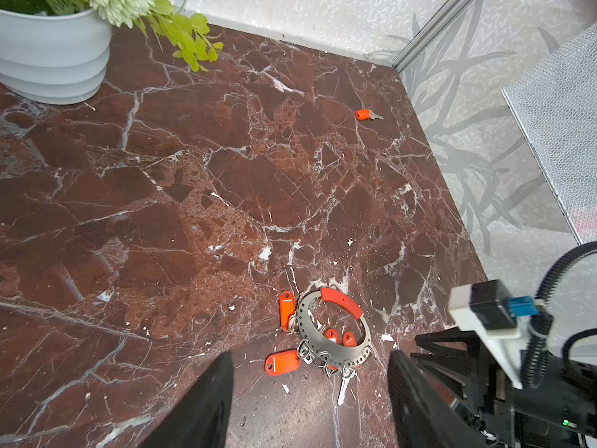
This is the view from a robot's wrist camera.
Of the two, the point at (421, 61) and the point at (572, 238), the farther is the point at (421, 61).
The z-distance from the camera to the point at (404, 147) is 23.9 inches.
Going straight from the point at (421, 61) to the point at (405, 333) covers 27.6 inches.
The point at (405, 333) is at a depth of 16.9 inches.
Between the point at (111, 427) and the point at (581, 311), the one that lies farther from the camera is the point at (581, 311).
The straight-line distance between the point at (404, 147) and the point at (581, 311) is 21.0 inches.
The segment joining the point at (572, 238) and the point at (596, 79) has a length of 11.9 inches.
